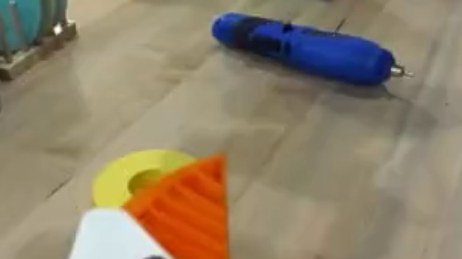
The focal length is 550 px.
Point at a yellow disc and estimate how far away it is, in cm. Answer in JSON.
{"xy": [137, 170], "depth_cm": 43.4}
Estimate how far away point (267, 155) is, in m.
0.475
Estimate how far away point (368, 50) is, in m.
0.539
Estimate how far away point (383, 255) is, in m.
0.381
